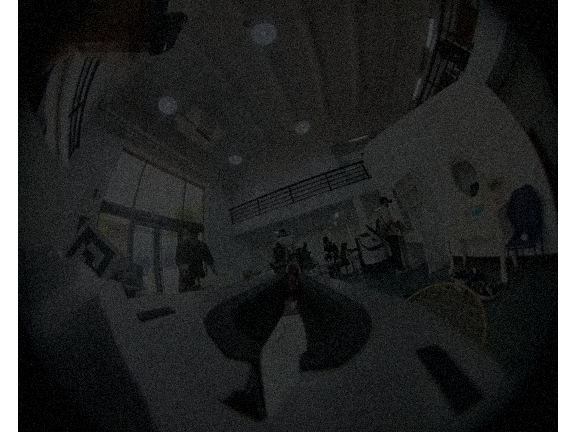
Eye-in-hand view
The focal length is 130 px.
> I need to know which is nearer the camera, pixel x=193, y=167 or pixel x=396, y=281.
Pixel x=396, y=281 is closer.
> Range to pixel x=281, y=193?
Around 4.9 metres.
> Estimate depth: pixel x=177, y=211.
3.5 metres, roughly.
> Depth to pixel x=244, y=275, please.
About 5.1 metres from the camera.
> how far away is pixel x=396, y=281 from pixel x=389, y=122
Estimated: 6.1 metres.
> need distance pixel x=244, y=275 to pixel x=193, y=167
They're about 4.8 metres apart.
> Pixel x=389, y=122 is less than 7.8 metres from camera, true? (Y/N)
Y
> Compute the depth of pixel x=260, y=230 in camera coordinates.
5.4 metres.
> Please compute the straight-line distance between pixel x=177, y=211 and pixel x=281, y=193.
The distance is about 3.8 metres.
